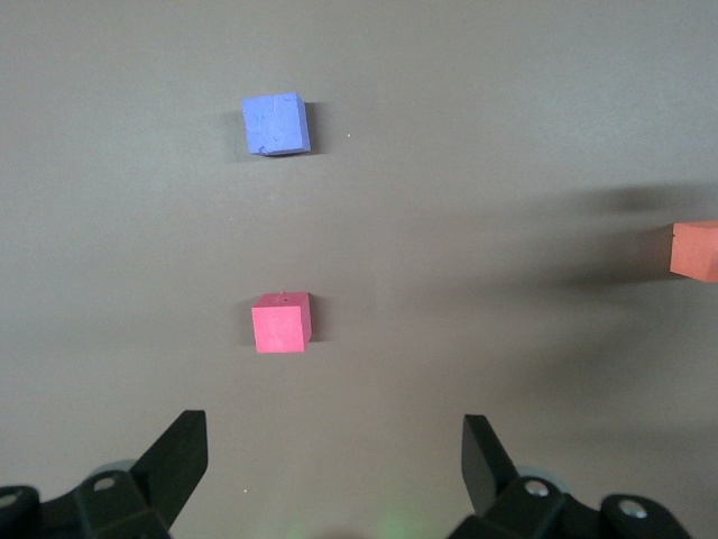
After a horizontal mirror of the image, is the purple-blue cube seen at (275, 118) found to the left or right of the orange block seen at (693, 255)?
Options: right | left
right
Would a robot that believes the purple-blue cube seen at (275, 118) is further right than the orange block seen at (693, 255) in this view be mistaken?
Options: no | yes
yes
